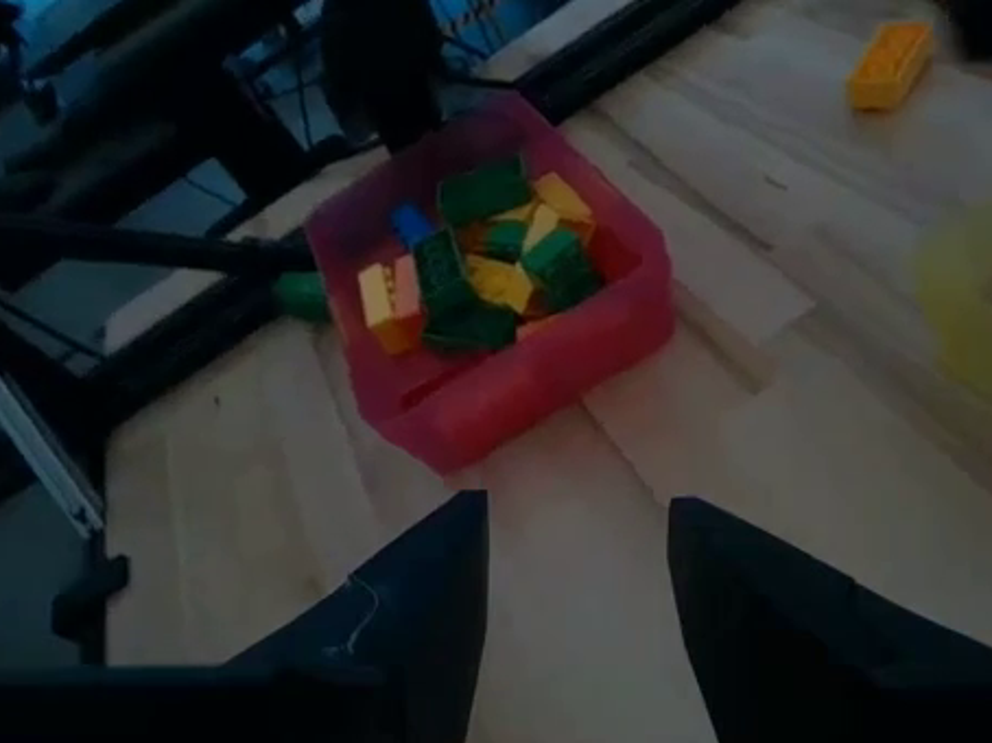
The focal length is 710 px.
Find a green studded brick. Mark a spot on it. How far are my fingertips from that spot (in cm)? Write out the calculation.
Where the fingertips would meet: pixel (589, 518), depth ≈ 10.9 cm
Green studded brick: pixel (486, 189), depth ≈ 48.3 cm
Forward = object depth - fingertip depth = 48.3 - 10.9 = 37.4 cm
Right of the fingertips ≈ -3.3 cm
Down from the fingertips ≈ -16.0 cm
Total distance = √(forward² + right² + down²) = √(37.4² + (-3.3)² + (-16.0)²) = 40.8 cm
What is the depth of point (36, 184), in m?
0.844
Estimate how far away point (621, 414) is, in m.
0.392
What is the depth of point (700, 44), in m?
0.581
